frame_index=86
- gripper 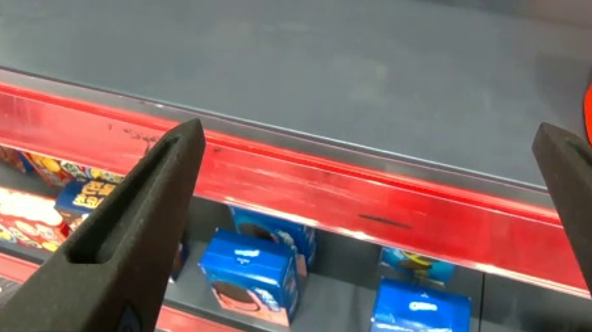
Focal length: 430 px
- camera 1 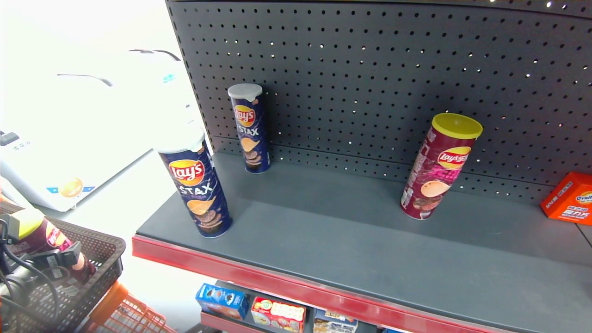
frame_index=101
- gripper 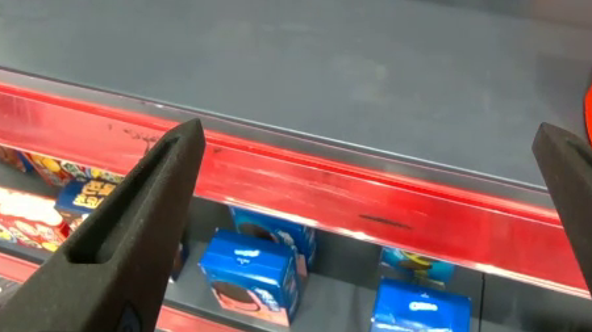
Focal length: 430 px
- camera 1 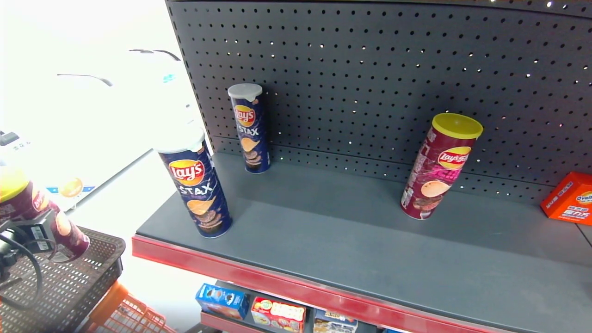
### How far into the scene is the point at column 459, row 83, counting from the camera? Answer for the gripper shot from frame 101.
20.1 cm

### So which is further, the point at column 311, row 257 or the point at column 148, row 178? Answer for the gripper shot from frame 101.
The point at column 311, row 257

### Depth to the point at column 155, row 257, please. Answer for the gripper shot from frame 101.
9.2 cm

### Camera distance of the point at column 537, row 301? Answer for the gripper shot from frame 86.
48.4 cm

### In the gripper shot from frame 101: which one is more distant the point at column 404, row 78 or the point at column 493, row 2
The point at column 493, row 2

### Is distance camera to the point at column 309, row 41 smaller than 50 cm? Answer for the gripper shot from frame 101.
Yep

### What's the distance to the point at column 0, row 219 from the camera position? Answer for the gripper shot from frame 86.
53.0 cm

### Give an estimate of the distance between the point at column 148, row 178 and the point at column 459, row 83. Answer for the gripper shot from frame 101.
15.7 cm

